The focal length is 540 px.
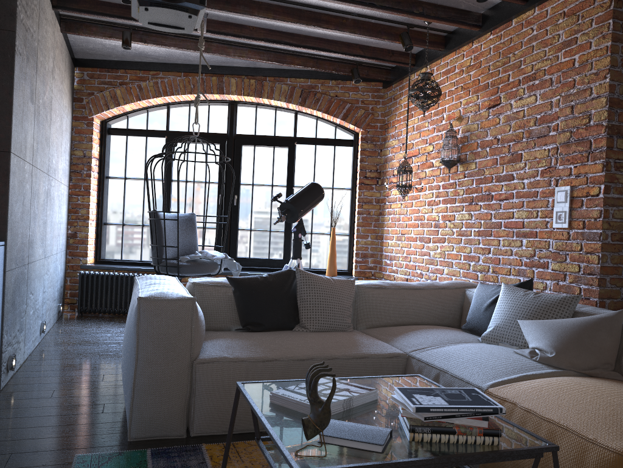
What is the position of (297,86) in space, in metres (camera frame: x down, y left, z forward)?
(-1.64, 0.15, 5.86)

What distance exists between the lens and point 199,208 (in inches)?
1694

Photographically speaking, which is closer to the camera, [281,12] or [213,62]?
[281,12]

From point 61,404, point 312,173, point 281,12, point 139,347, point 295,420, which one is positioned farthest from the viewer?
point 312,173

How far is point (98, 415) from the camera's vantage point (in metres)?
2.72

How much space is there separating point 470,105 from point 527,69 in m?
0.66

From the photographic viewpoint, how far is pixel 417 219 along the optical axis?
5.08m

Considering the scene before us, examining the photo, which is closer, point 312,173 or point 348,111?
point 348,111

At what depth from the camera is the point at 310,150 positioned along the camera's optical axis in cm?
4371

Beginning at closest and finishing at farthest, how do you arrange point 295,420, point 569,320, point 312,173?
point 295,420
point 569,320
point 312,173

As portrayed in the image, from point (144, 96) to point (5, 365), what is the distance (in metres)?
3.49

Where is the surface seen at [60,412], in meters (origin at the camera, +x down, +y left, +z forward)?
(0.89, 1.27, 2.74)

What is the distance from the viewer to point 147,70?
19.0 feet

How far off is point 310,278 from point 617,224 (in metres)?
1.79

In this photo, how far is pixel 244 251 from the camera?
43.6m

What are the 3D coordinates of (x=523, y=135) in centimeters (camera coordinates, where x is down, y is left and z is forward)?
(-70, -147, 373)

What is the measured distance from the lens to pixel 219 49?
5072 mm

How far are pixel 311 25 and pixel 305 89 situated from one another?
1.58 meters

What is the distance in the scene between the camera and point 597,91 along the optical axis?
3.15 meters

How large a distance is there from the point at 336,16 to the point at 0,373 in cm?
345

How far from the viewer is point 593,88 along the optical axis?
3178 mm

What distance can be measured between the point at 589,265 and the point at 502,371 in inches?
46.6

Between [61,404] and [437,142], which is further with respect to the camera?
[437,142]
